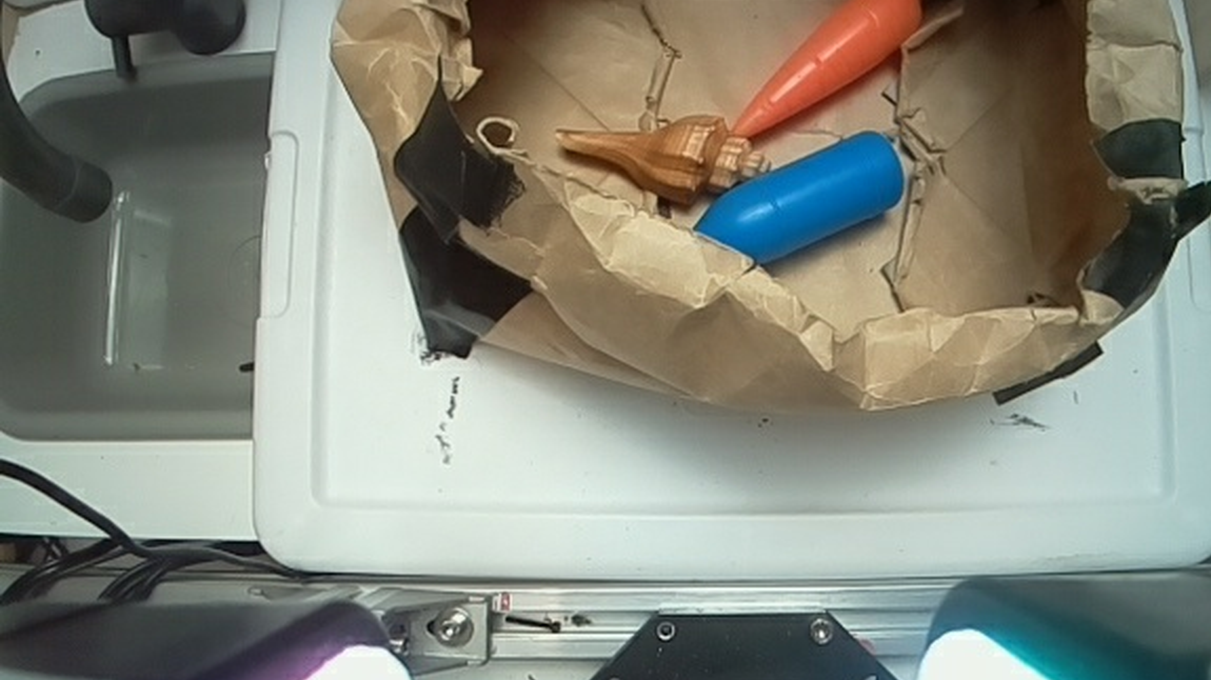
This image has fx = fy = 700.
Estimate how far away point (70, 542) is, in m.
0.297
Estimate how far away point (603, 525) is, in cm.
28.4
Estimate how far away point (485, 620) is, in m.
0.283
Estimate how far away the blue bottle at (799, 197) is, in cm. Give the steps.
Real size ≈ 3.4 cm
Edges: (785, 164), (819, 243)
Size in pixels = √((819 - 785)² + (243 - 164)²) = 86 px
Distance from the camera = focal length × real size / size in pixels = 700 × 3.4 / 86 = 27.7 cm
